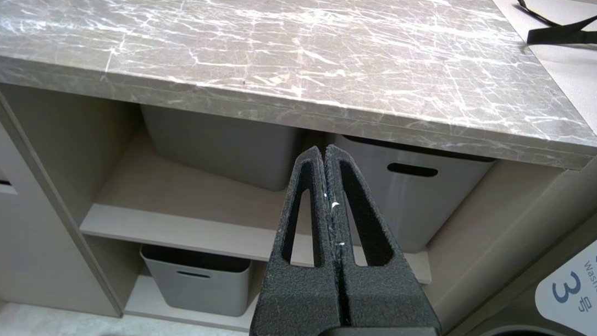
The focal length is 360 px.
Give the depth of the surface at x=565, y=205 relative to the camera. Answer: 429 mm.
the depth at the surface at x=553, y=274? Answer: 389 mm.
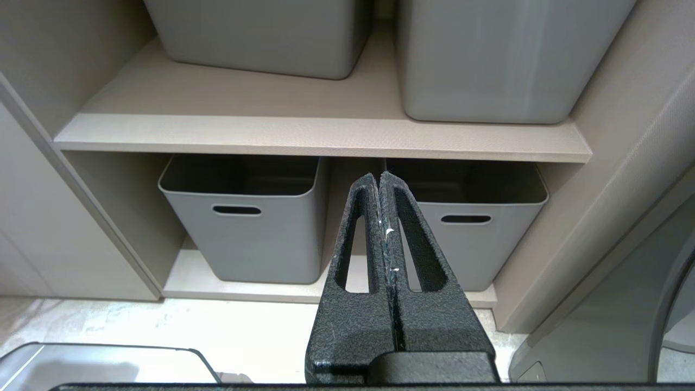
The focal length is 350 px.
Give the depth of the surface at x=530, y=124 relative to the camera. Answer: 465 mm.
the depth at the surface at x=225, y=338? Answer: 686 mm.
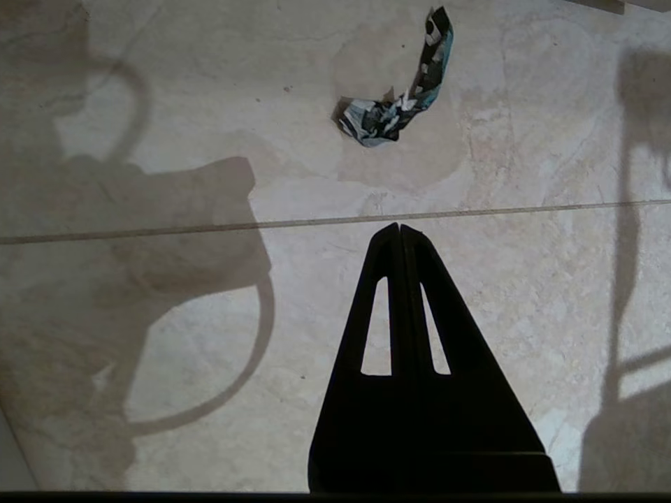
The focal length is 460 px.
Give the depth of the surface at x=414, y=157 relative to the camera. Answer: 222 mm.
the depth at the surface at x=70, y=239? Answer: 164 mm.
